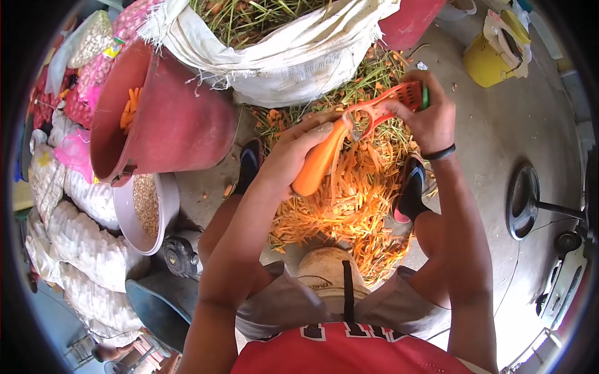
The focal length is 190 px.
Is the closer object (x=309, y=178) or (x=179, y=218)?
(x=309, y=178)

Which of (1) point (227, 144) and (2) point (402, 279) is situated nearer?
(2) point (402, 279)

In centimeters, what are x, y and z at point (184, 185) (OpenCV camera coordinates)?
(-60.7, -3.5, 81.5)

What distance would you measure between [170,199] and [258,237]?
0.71 metres

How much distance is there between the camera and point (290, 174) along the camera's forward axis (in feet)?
0.78

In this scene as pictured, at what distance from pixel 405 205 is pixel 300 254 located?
0.47 m

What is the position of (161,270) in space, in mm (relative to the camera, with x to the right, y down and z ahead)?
(-851, 454, 813)

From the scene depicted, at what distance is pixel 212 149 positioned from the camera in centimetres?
66.0

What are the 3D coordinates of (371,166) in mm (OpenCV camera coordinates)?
(204, -83, 590)

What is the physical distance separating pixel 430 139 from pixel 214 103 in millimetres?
661

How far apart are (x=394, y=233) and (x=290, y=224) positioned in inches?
16.94

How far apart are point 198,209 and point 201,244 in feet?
1.95

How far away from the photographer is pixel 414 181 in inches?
25.17

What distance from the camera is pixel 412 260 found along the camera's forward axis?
2.407 ft

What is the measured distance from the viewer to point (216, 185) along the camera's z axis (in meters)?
0.81

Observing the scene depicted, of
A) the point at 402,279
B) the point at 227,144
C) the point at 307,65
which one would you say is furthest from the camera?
the point at 227,144

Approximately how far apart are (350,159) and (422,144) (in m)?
0.32

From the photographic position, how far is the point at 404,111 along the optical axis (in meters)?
0.21

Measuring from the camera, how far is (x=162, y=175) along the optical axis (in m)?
0.67

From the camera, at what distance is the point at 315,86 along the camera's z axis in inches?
17.15

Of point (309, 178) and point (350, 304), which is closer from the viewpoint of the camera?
point (309, 178)

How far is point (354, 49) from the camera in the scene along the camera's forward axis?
33.0cm

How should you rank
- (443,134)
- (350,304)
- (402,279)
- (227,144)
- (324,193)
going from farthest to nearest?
(227,144), (324,193), (350,304), (402,279), (443,134)
